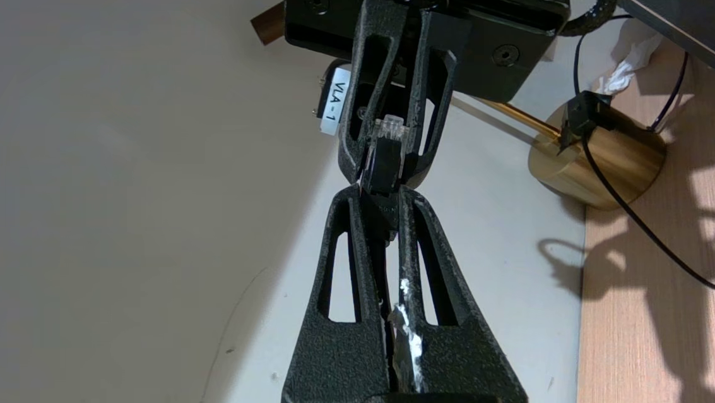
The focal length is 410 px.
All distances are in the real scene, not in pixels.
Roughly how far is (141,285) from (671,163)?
59.4cm

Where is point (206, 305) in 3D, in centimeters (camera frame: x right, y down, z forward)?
(-12.8, 8.8, 33.7)

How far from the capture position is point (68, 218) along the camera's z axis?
1.041 ft

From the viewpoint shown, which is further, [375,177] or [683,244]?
[683,244]

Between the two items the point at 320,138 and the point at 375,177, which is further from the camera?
the point at 320,138

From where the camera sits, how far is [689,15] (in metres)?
0.407

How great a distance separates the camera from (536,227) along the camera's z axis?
53.6cm

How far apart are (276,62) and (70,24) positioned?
19.5 cm

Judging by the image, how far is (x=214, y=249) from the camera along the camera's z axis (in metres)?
0.356

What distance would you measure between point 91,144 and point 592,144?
20.87 inches

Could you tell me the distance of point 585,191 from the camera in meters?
0.527

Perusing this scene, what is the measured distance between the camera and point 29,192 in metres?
0.314

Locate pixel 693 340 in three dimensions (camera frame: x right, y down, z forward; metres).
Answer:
(0.319, 0.132, 0.393)

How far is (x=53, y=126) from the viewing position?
33.9 centimetres

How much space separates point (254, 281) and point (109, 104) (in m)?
0.207

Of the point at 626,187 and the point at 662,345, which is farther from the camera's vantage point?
the point at 626,187

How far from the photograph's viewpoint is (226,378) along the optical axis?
323 mm
